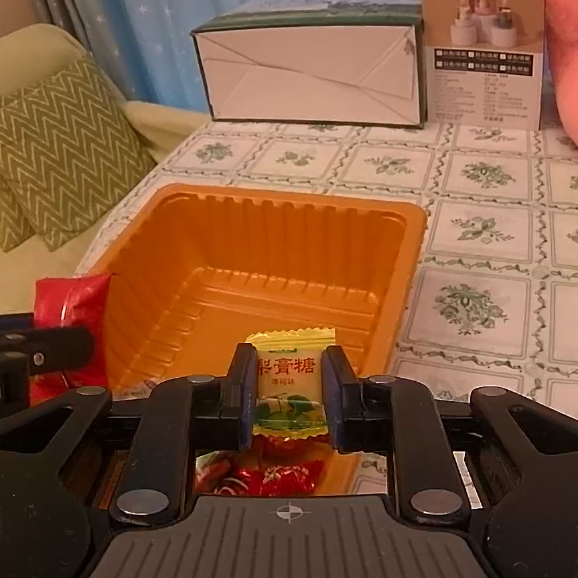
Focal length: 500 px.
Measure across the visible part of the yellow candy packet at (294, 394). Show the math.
Real size ~ 3.1 cm
Edges: (289, 331), (298, 438)
Size in the image = sqrt((298 - 289)**2 + (438 - 331)**2) = 107 px
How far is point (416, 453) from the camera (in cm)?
6.9
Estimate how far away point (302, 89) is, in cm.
56.8
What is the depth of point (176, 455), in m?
0.068
